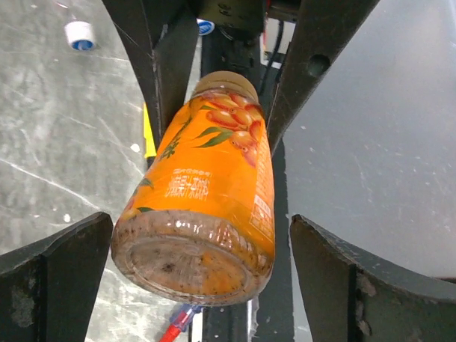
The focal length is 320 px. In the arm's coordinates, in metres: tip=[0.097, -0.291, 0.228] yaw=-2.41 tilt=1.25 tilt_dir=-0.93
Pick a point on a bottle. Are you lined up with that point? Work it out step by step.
Bottle: at (211, 187)
Spot straight below the gripper: (199, 219)
Gap right in the image ≈ -0.006 m (as if seen from straight overhead; perspective puts the point's pixel right of the landing spot)
Gap up in the image ≈ 0.000 m
Image right, in the arm's axes = (cos(yaw), sin(yaw)) = (cos(-2.41), sin(-2.41)) = (-0.744, -0.668)
Image up, in the arm's axes = (-sin(yaw), cos(yaw)) = (0.668, -0.744)
Move = gap right × image right + gap up × image up = -0.006 × (-0.744, -0.668) + 0.000 × (0.668, -0.744) = (0.004, 0.004) m
New position = tip + move = (0.097, -0.291) + (0.004, 0.004) = (0.101, -0.287) m
Length of the move = √(0.004² + 0.004²) = 0.006 m
Lined up (within 0.02 m)? 0.006 < 0.02, so yes
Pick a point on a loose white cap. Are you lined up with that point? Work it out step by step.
Loose white cap: at (80, 35)
Spot straight below the gripper: (199, 219)
Gap right in the image ≈ -0.107 m
Gap up in the image ≈ 0.245 m
Image right, in the arm's axes = (cos(yaw), sin(yaw)) = (cos(-2.41), sin(-2.41)) = (-0.744, -0.668)
Image up, in the arm's axes = (-sin(yaw), cos(yaw)) = (0.668, -0.744)
Move = gap right × image right + gap up × image up = -0.107 × (-0.744, -0.668) + 0.245 × (0.668, -0.744) = (0.243, -0.111) m
New position = tip + move = (0.097, -0.291) + (0.243, -0.111) = (0.340, -0.402) m
Length of the move = √(0.243² + (-0.111)²) = 0.267 m
Lined up (within 0.02 m)? 0.267 ≥ 0.02, so no
